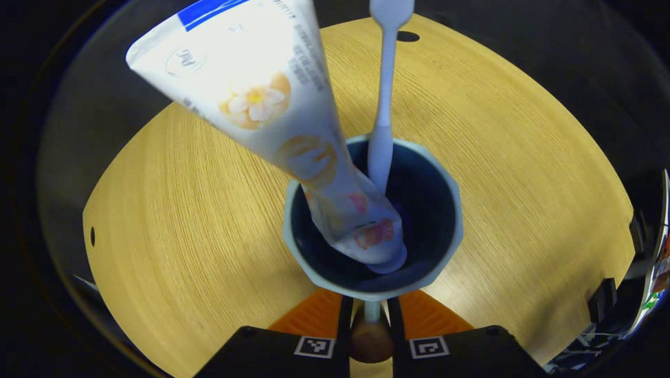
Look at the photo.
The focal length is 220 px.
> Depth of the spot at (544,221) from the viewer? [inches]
5.9 inches
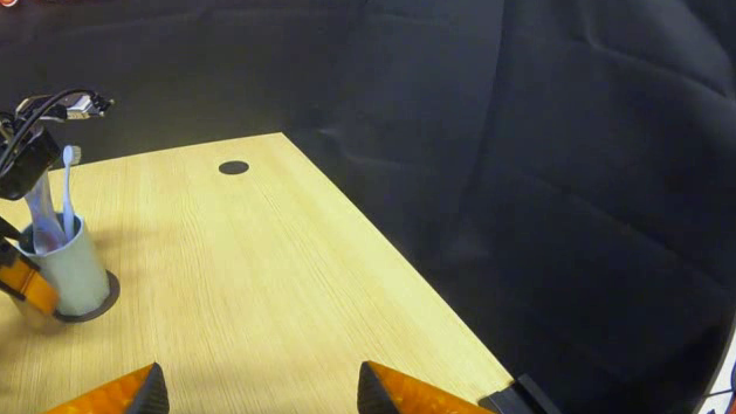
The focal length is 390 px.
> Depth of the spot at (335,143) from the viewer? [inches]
32.1 inches
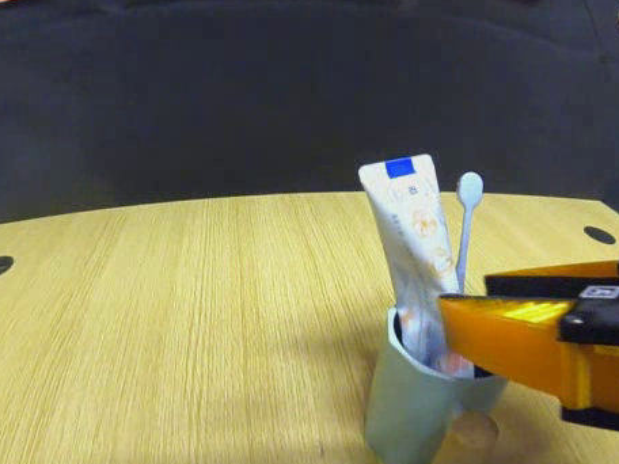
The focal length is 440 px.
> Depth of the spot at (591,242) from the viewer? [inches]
22.1 inches
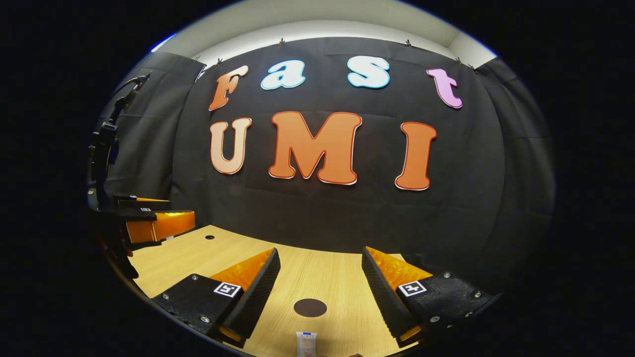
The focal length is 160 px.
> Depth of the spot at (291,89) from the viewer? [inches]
19.7 inches
